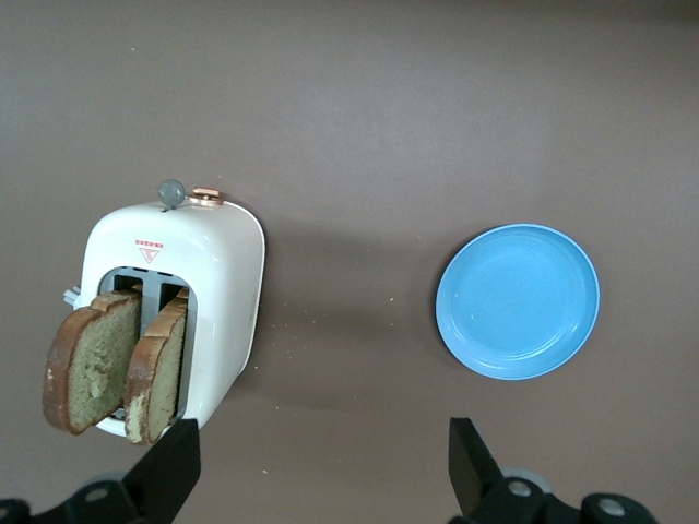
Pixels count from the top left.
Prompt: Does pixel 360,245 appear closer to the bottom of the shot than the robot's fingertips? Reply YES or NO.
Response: NO

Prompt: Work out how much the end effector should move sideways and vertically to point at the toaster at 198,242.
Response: 122 mm to the left, 65 mm up

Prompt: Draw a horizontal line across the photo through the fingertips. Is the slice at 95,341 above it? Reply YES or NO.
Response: YES

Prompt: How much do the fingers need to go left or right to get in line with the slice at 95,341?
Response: 193 mm to the left

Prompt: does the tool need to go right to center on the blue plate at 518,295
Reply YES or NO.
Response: YES

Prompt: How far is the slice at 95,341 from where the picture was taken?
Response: 330 mm

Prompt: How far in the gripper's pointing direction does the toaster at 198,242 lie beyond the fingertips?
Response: 202 mm

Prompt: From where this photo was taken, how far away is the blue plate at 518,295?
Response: 529 mm

